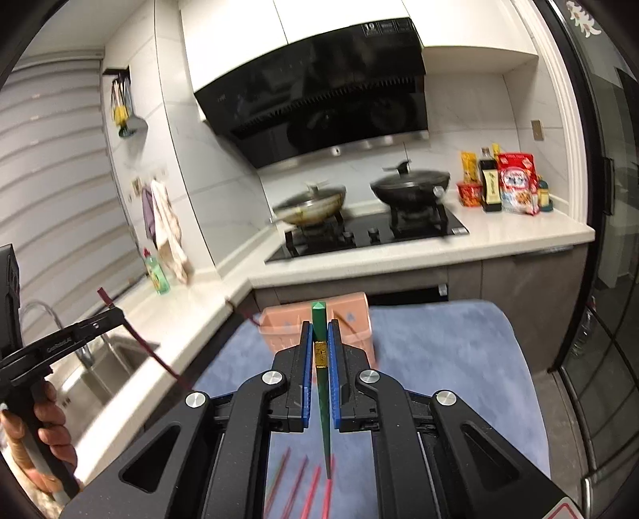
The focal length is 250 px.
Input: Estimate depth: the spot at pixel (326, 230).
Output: 105.5 cm
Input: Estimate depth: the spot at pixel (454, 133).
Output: 96.2 cm
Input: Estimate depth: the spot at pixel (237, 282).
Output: 85.5 cm
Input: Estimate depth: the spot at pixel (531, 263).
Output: 60.4 cm
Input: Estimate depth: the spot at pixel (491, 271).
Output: 66.0 cm
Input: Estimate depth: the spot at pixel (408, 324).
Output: 53.0 cm
